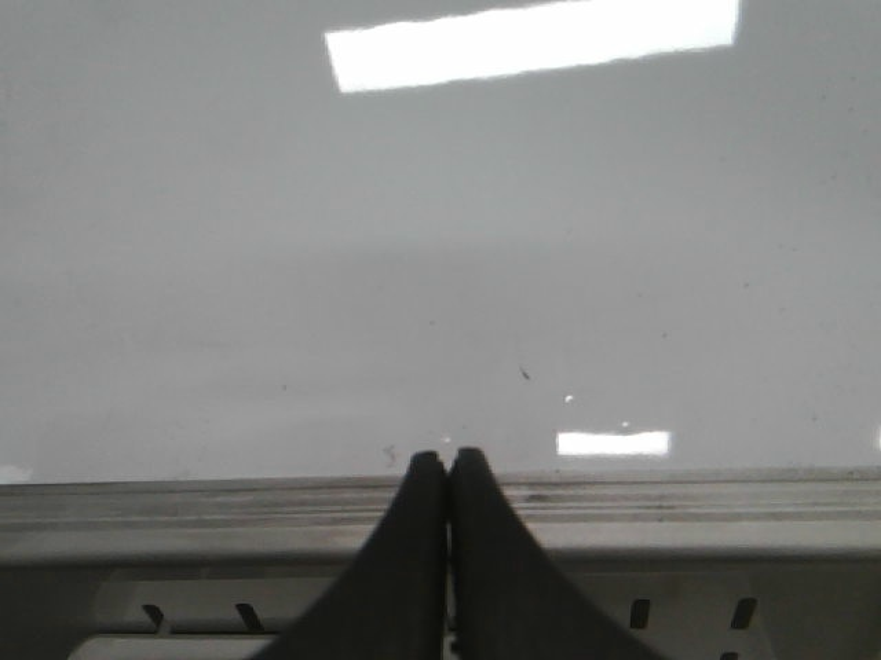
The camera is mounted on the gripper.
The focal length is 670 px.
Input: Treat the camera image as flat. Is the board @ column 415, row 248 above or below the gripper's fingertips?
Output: The board @ column 415, row 248 appears above the gripper's fingertips in the camera image.
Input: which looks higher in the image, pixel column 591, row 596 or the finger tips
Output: In the image, the finger tips appear higher than pixel column 591, row 596.
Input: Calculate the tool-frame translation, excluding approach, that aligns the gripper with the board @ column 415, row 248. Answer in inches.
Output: It's 0.3 in left and 0.9 in up in the gripper's frame.
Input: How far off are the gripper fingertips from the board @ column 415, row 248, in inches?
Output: 3.4 in away.
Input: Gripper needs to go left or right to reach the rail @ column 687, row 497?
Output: Easy: right.
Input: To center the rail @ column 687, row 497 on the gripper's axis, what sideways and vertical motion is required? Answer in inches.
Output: To line the gripper up with the rail @ column 687, row 497 in its own frame, it should move 2.4 in right and 1.2 in down.
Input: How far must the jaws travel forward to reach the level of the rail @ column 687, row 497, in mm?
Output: 43 mm from the fingertips.
